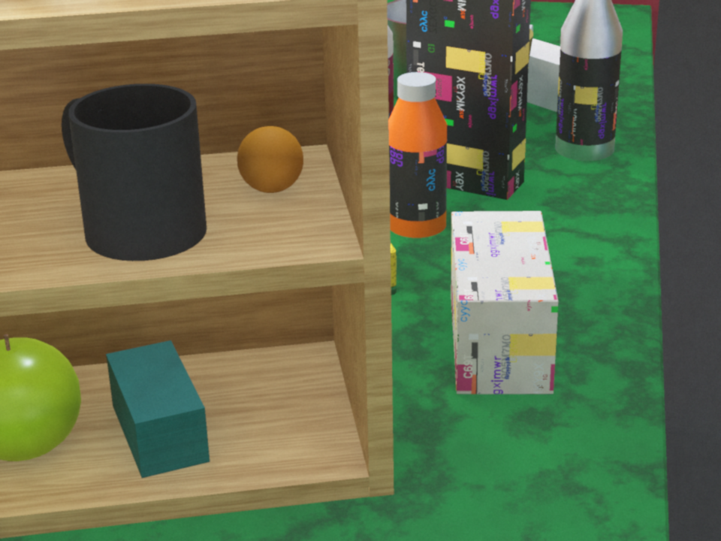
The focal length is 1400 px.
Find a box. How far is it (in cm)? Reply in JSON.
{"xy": [502, 303], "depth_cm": 90.7}
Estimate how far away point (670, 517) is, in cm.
180.6
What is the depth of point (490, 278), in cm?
93.2
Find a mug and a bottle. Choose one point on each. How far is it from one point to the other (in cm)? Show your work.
Mug: pixel (137, 170), depth ≈ 74.7 cm
Bottle: pixel (417, 159), depth ≈ 110.8 cm
Gap in the image plane ≈ 16.7 cm
Depth gap = 110.8 − 74.7 = 36.1 cm
Straight-line distance = √(gap in the image plane² + depth gap²) = √(16.7² + 36.1²) = 39.8 cm
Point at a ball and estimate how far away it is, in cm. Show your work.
Pixel: (269, 159)
Edge pixels: (237, 159), (303, 159)
Span in the image = 303 − 237 = 66 px
Physical span ≈ 3.8 cm
Depth = focal length × physical span / span in the image = 1400 × 3.8 / 66 = 80.6 cm
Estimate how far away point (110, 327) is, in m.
0.946
